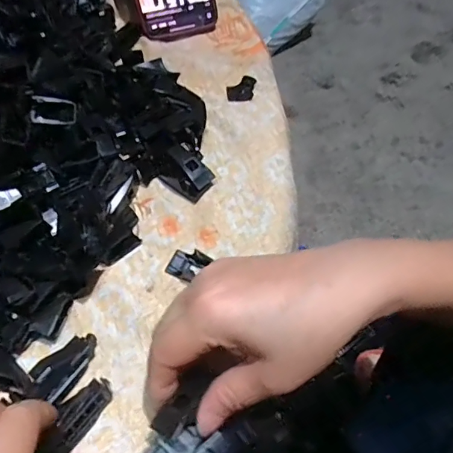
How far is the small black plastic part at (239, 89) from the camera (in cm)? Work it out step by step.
Edge pixels: (226, 88), (254, 88)
Physical span ≈ 2.5 cm
Apparent span = 254 - 226 = 28 px
Focal length ≈ 440 px
Depth = focal length × physical span / apparent span = 440 × 2.5 / 28 = 39.3 cm
